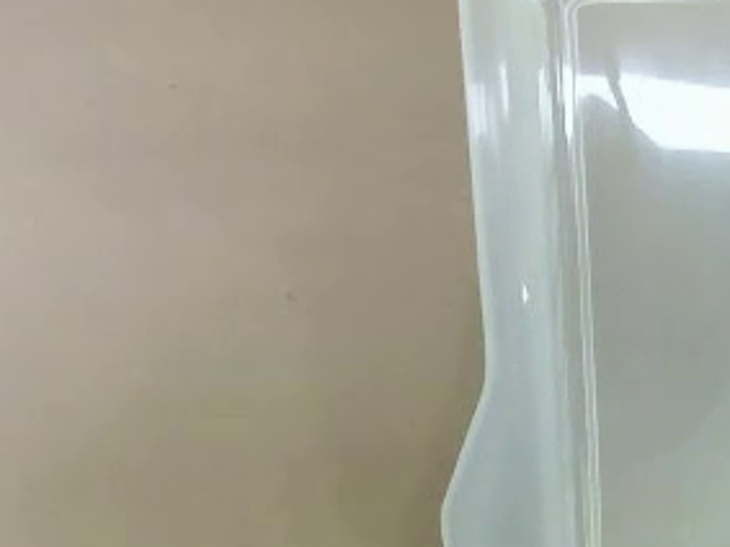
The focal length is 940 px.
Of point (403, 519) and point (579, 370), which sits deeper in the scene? point (403, 519)
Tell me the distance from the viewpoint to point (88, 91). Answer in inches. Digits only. 8.3
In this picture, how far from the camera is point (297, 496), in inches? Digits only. 8.6
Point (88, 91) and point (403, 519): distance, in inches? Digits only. 4.9
